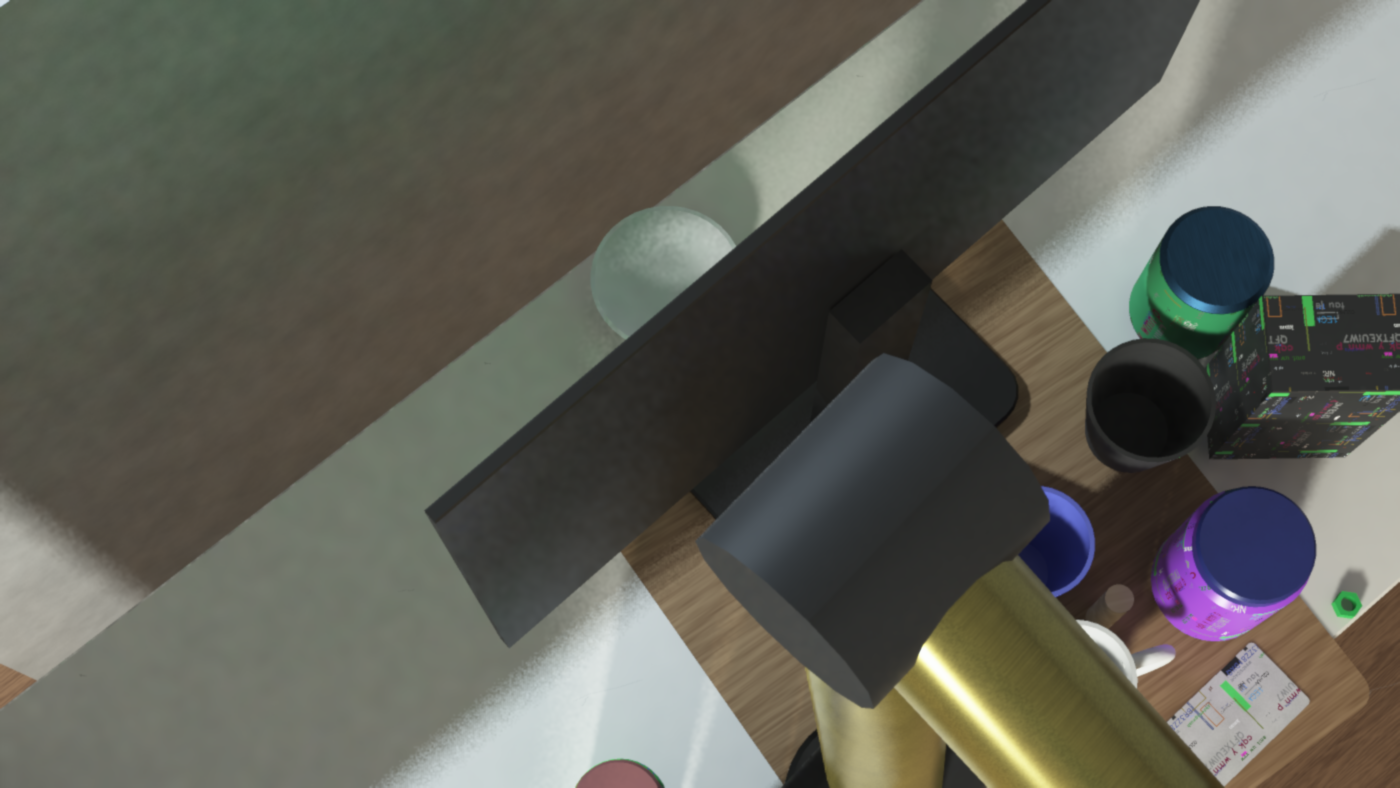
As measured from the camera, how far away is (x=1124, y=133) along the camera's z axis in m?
1.461

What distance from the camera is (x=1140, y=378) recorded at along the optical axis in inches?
54.39

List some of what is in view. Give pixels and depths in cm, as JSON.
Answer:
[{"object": "can", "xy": [1202, 279], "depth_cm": 131.4}, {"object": "monitor", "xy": [803, 309], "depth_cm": 108.7}]

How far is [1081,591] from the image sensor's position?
136.8 cm

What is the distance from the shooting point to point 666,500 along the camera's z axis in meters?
1.216

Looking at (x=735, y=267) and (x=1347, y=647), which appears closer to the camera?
(x=735, y=267)

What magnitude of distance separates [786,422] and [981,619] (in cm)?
67.5

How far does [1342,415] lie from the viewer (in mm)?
1290

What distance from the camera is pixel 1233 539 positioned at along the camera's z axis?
1.250 meters

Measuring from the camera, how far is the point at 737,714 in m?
1.347

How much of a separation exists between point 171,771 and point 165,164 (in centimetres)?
39.5

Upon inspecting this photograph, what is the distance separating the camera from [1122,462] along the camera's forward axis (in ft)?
4.416

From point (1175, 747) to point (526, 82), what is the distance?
3.208 ft

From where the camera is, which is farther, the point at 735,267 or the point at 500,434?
the point at 500,434

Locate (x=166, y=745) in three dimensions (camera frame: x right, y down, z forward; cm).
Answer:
(-34.9, 23.0, 134.4)

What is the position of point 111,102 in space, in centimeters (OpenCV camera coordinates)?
(-35.0, -17.4, 122.2)

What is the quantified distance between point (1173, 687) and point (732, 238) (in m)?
0.428

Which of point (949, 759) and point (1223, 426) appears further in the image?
point (1223, 426)
